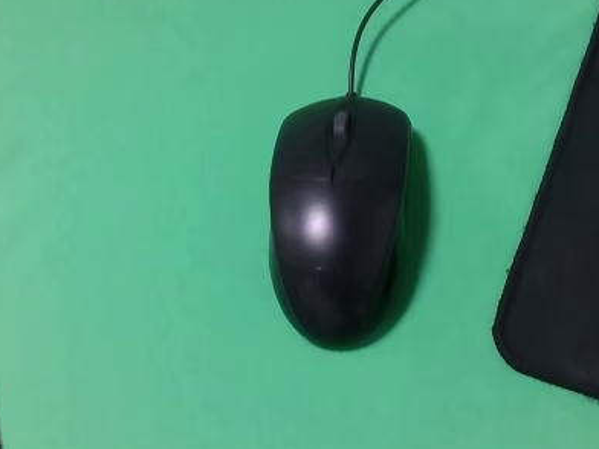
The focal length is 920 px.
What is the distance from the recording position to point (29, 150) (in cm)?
45.0

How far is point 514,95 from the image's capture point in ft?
1.37

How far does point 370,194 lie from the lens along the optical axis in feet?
1.19

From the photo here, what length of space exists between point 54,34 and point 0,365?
0.18 metres

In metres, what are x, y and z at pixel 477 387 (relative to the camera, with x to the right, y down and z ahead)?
(0.068, 0.062, 0.357)

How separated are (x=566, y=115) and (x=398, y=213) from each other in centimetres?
10.1

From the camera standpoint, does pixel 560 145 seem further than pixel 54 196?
No

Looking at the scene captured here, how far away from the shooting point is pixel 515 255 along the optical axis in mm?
377

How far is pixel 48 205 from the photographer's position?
432 mm

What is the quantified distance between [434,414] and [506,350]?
38 millimetres

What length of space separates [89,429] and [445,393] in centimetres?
14.0

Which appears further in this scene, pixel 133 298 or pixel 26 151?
pixel 26 151

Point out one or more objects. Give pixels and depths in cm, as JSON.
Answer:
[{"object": "mouse", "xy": [339, 220], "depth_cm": 35.8}]

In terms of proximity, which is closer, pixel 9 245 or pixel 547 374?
pixel 547 374

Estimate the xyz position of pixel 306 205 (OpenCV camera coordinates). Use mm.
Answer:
(3, -7, 363)

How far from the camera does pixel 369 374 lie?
36.6 cm

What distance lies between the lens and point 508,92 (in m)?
0.42

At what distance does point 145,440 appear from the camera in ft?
1.21
